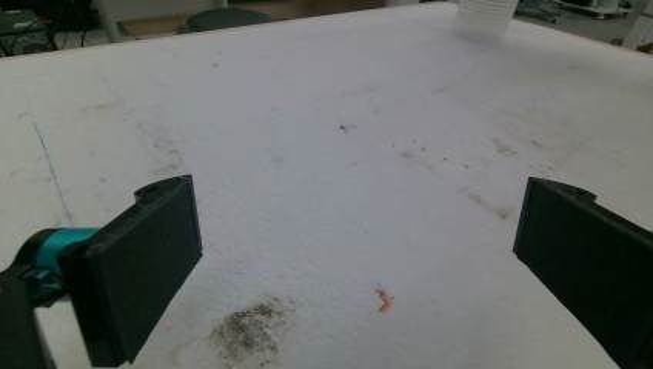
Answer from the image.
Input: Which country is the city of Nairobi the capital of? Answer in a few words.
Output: Kenya, in East Africa
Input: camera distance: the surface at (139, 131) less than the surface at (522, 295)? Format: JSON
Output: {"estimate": false}
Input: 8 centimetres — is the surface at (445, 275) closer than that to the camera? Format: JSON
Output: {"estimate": false}
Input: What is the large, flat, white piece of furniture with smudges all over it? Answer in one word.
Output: Table
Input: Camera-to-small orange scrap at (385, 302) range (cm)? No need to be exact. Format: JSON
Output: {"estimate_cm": 14}
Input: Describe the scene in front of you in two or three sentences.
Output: I'm looking across a white surface marked with dark smudges, specks and a thin blue line, with a small orange mark or scrap near the front. My black gripper fingers are open on either side. A white ribbed object stands near the far edge, and parts of a room can be seen beyond it.
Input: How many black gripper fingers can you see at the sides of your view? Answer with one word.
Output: Two
